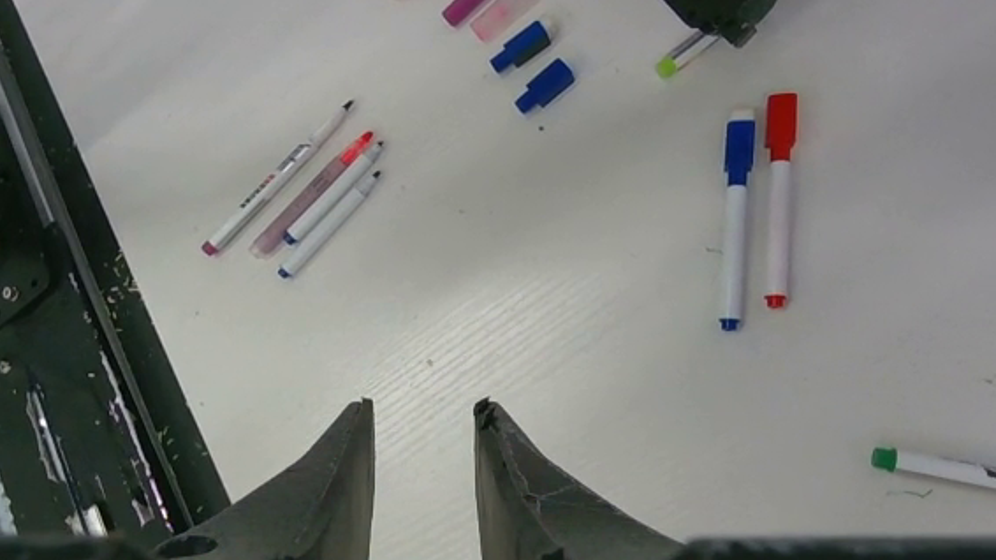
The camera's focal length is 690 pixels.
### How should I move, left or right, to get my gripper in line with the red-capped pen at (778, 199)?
Right, judging by the image.

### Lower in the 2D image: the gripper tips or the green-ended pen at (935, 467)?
The green-ended pen at (935, 467) is lower in the 2D image.

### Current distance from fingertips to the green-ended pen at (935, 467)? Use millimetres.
My estimate: 256 millimetres.

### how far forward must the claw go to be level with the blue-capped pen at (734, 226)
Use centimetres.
About 16.8 centimetres, forward only.

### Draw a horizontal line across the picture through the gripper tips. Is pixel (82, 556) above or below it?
In the picture, pixel (82, 556) is below the gripper tips.

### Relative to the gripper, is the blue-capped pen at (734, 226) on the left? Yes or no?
no

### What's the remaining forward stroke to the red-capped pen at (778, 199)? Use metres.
0.175 metres more.

